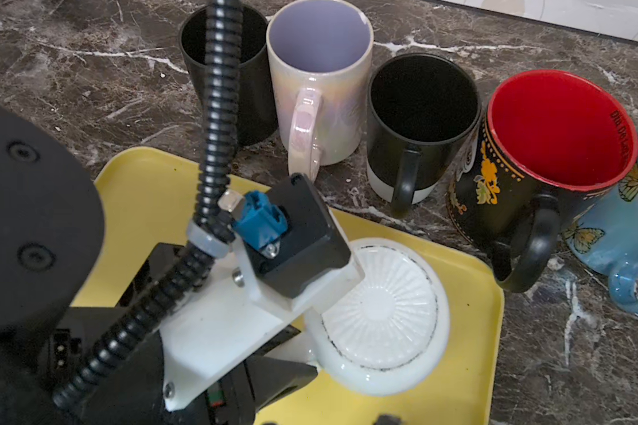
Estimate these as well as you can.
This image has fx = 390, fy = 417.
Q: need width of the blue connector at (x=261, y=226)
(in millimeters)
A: 17 millimeters.
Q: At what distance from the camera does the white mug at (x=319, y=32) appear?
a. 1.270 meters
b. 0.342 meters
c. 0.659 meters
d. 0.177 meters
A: b
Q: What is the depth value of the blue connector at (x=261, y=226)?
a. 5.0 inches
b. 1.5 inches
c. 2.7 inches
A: a
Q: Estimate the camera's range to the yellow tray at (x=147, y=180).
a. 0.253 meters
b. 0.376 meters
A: b
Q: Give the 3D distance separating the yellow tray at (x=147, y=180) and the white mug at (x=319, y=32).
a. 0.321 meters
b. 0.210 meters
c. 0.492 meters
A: b
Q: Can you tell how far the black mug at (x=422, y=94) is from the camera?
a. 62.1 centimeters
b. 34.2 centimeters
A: b
